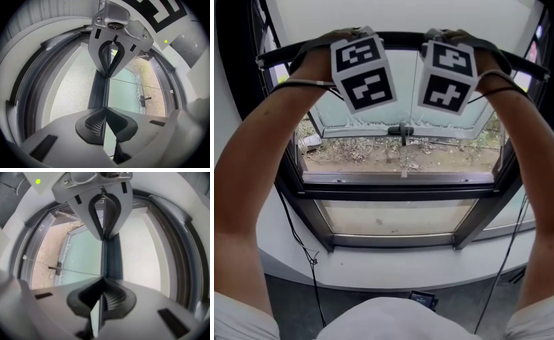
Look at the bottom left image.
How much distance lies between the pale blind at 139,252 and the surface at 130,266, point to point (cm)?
Estimated: 8.1 cm.

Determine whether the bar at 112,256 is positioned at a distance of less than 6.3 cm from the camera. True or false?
false

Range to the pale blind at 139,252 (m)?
About 0.263 m from the camera.

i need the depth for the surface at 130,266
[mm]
It's roughly 263 mm from the lens.

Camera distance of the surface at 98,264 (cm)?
Depth: 33.3 cm.

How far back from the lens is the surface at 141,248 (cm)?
The camera is 26.2 cm from the surface at 141,248.

